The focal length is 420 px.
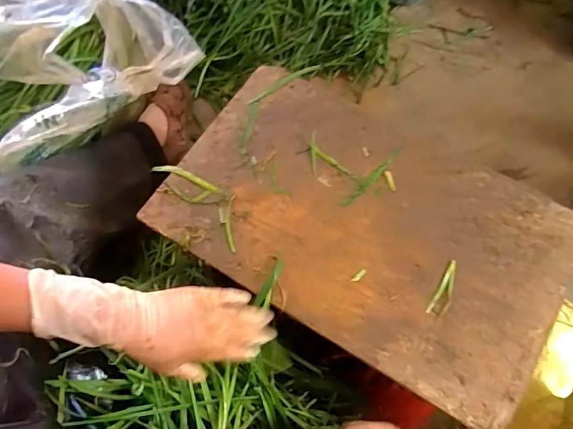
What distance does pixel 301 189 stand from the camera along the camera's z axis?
540 millimetres

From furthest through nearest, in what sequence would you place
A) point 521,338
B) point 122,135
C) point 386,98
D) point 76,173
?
point 386,98
point 122,135
point 76,173
point 521,338

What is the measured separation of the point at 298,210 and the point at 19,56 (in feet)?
1.675

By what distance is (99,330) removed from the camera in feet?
1.173

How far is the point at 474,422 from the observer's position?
1.427 ft

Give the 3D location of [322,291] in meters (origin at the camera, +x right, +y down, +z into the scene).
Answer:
(0.041, 0.090, 0.487)

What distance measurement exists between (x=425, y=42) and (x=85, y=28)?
2.673ft

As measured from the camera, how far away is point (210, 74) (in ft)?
3.287

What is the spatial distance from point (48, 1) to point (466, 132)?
877mm

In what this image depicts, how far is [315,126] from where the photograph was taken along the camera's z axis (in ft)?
1.889

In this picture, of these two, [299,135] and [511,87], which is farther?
[511,87]

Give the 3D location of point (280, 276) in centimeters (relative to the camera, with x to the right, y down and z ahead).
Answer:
(-0.7, 7.3, 49.4)

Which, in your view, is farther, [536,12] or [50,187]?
[536,12]

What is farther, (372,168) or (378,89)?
(378,89)

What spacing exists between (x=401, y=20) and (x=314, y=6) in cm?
25.1

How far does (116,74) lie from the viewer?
0.632 m

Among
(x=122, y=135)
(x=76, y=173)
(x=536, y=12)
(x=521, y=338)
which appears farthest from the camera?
(x=536, y=12)

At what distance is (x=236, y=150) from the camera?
56.4 centimetres

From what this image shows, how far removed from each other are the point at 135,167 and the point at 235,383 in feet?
1.382

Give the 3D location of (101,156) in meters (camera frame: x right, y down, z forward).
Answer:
(-0.293, -0.090, 0.673)

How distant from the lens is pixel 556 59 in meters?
1.122

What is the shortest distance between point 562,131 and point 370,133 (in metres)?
0.707

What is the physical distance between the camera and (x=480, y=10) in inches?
46.19
